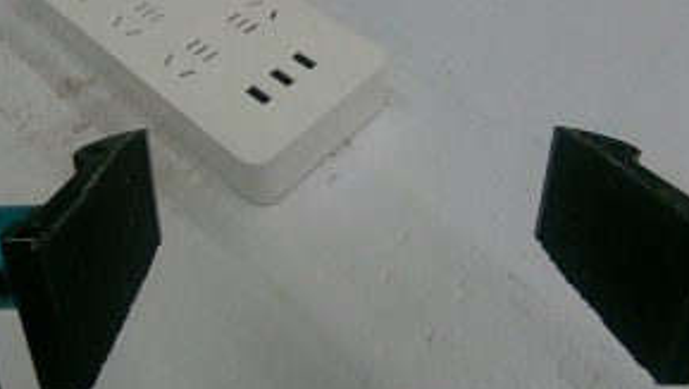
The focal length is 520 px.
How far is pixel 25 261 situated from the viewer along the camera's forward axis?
0.07 meters

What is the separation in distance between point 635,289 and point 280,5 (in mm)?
212

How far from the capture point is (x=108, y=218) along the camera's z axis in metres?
0.09

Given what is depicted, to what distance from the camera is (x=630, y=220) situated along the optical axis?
89 millimetres

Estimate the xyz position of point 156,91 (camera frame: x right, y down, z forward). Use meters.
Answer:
(-0.084, -0.045, 0.223)

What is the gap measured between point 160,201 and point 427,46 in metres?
0.16

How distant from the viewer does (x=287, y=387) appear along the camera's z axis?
7.18 inches

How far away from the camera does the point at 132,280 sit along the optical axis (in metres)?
0.10

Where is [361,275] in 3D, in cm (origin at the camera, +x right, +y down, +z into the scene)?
(0.6, 3.2, 20.7)

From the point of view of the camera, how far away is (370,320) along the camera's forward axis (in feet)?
0.65

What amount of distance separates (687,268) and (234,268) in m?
0.16

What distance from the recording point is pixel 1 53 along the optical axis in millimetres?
275

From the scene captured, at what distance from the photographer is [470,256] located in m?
0.21

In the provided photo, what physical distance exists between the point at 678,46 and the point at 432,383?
0.23 m

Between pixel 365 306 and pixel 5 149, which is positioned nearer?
pixel 365 306

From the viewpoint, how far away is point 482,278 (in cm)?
20.7

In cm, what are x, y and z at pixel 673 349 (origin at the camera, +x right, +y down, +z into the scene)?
(5.0, 2.3, 8.2)

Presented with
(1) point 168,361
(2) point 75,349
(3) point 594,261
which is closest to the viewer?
(2) point 75,349

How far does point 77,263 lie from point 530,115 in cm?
22.5

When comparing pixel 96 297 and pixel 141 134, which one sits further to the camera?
pixel 141 134

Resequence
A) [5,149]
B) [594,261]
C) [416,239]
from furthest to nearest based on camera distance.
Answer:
1. [5,149]
2. [416,239]
3. [594,261]

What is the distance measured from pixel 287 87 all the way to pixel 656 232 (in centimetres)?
16.5

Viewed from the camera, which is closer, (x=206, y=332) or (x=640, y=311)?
(x=640, y=311)
